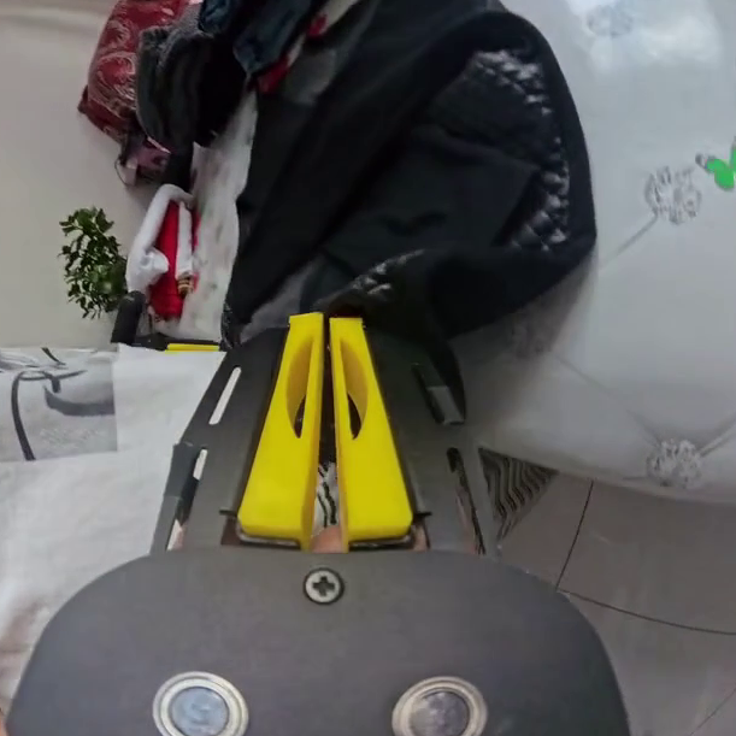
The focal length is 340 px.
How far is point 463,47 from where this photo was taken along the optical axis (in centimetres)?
16.2

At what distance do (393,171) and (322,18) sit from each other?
40.1 centimetres

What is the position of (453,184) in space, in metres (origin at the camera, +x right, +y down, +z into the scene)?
(0.061, -0.119, 0.202)

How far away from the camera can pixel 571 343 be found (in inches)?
6.22

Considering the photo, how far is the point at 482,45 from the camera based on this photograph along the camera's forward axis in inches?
6.01

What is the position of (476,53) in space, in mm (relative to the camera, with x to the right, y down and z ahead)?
(83, -201, 158)

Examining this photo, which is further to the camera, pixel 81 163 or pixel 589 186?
pixel 81 163

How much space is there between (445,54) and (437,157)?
0.08 meters

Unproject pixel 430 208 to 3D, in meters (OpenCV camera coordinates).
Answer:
(0.046, -0.107, 0.217)

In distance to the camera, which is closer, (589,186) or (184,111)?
(589,186)

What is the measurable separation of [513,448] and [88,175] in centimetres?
183.0

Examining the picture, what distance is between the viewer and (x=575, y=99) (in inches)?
5.57

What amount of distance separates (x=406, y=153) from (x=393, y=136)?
1.9 centimetres

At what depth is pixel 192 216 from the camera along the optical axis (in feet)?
2.66

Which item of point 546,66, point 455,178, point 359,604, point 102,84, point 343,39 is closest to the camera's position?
point 359,604

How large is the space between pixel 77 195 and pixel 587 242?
1791 mm

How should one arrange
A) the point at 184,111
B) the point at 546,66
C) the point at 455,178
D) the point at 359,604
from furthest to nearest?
the point at 184,111, the point at 455,178, the point at 546,66, the point at 359,604

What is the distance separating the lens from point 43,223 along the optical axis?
3.073 feet

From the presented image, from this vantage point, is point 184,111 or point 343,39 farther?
point 184,111

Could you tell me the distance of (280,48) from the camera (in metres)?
0.41

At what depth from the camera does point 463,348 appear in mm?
203

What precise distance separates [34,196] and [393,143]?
5.559 ft

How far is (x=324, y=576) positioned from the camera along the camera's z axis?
2.00 inches
